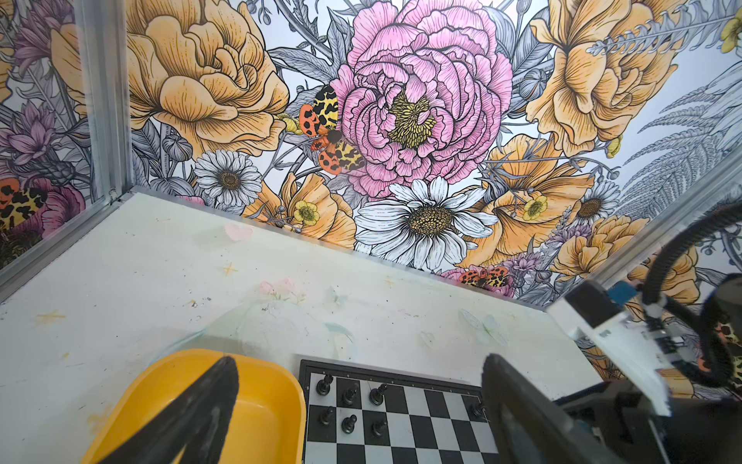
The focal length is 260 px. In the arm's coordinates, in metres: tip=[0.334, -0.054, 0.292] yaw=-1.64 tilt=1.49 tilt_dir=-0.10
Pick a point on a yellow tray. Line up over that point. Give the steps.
Yellow tray: at (269, 414)
Going straight down, the gripper lands: below the image
Offset right in the image ≈ 0.000 m
Offset up in the image ≈ 0.099 m
Image right, in the arm's axes = (cos(yaw), sin(yaw)) = (cos(-1.64), sin(-1.64)) = (-0.069, -0.998)
Image up, in the arm's axes = (-sin(yaw), cos(yaw)) = (0.998, -0.069)
Move = offset right · image right + offset up · image up = 0.000 · (-0.069, -0.998) + 0.099 · (0.998, -0.069) = (0.099, -0.007) m
Target = tip + move = (0.334, -0.054) + (0.099, -0.007) = (0.433, -0.061) m
Length of the move = √(0.099² + (-0.007)²) = 0.099 m
Lined up before the move (within 0.02 m)? 0.099 ≥ 0.02, so no
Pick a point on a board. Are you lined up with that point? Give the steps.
Board: at (436, 432)
Going straight down, the gripper lands: below the image
Offset right in the image ≈ 0.228 m
Offset up in the image ≈ 0.112 m
Image right, in the arm's axes = (cos(yaw), sin(yaw)) = (cos(-1.64), sin(-1.64)) = (-0.069, -0.998)
Image up, in the arm's axes = (-sin(yaw), cos(yaw)) = (0.998, -0.069)
Move = offset right · image right + offset up · image up = 0.228 · (-0.069, -0.998) + 0.112 · (0.998, -0.069) = (0.096, -0.235) m
Target = tip + move = (0.334, -0.054) + (0.096, -0.235) = (0.430, -0.289) m
Length of the move = √(0.096² + (-0.235)²) = 0.254 m
Lined up (within 0.02 m)? 0.254 ≥ 0.02, so no
